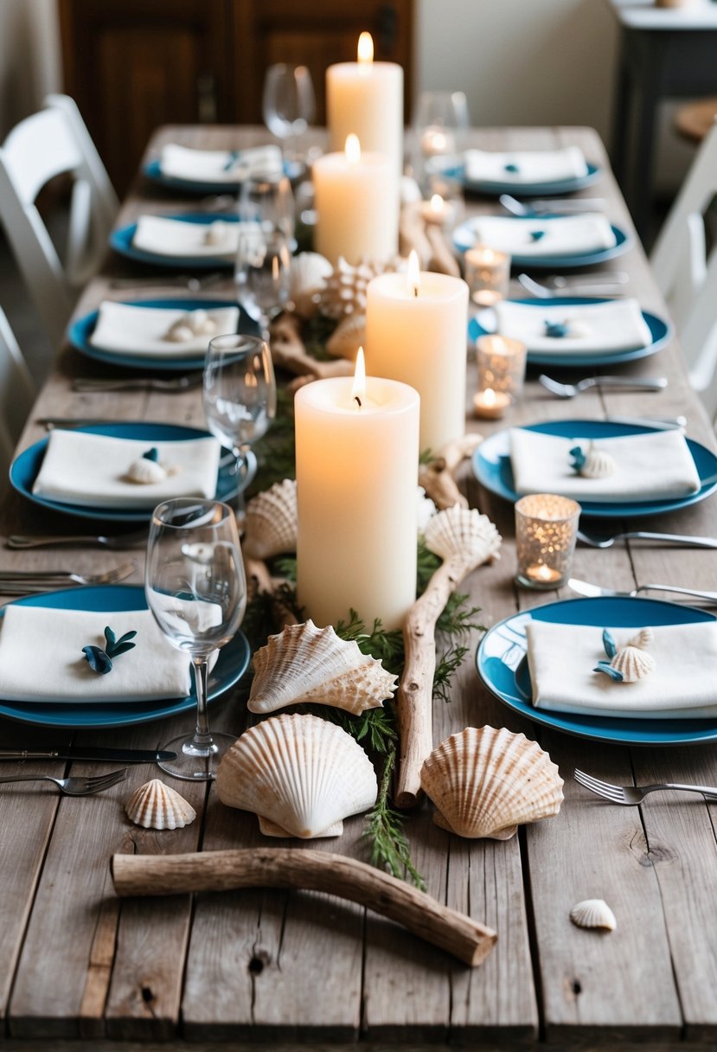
**Question:** Next: depth of the white folded napkin near 630,475 minus depth of the white pillar candle near 355,501. A rough figure will do. Reply in plain English.
**Answer:** The extra depth of the white folded napkin near 630,475 over the white pillar candle near 355,501 is 0.3 m.

**Question:** Please compare the ridged seashell near 297,774 and the blue dinner plate near 117,432 and say which is nearer to the camera. Reply in plain English.
**Answer:** Between the ridged seashell near 297,774 and the blue dinner plate near 117,432, the one closer to the camera is the ridged seashell.

**Question:** distance from camera to the wine glass near 196,609? A rough figure will do. Reply in plain English.
**Answer:** From the lens, the wine glass near 196,609 is about 1.5 m away.

**Question:** what is distance of the small driftwood stick near 309,880 to the camera
A rough figure will do. Reply in plain English.
**Answer:** From the look of it, the small driftwood stick near 309,880 is 1.4 m from the camera.

**Question:** Where along the depth axis is the spot at 176,556, counting from the camera? A rough figure will do. Reply in plain English.
**Answer:** Looking through the camera, the spot at 176,556 is about 1.5 m away.

**Question:** The spot at 116,788: more than 1 m from the lens or not?
**Answer:** yes

**Question:** Is the spot at 563,888 more than 3 m from where the picture was taken?
**Answer:** no

